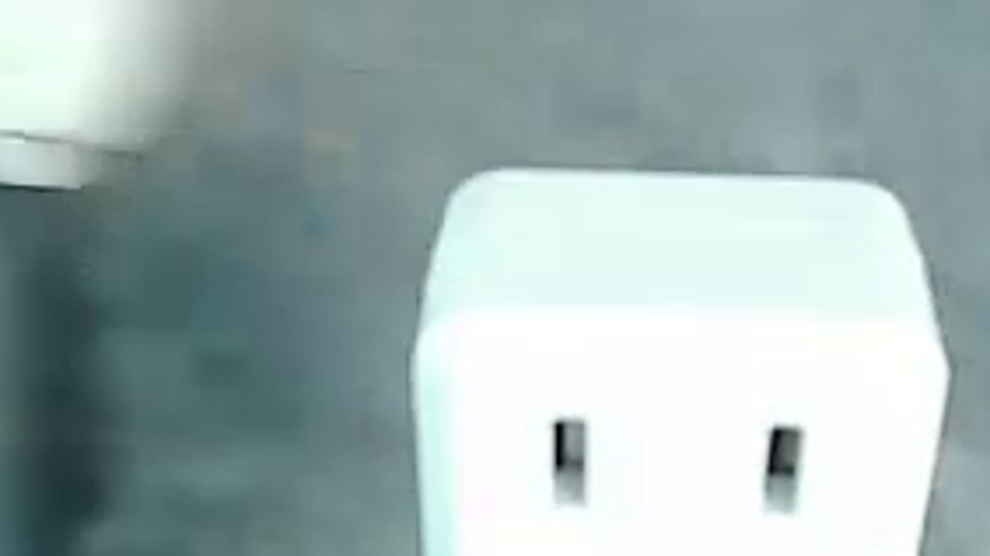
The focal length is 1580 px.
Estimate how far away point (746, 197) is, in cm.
11.1
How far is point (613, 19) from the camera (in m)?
0.20
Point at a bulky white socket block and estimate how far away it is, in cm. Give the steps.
Pixel: (680, 375)
Edges: (423, 526), (917, 540)
Size in the image = √((917 - 423)² + (540 - 526)²) = 494 px
Physical size ≈ 3.3 cm
Depth = focal length · physical size / size in the image = 1580 · 3.3 / 494 = 10.6 cm
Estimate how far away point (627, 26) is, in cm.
19.7
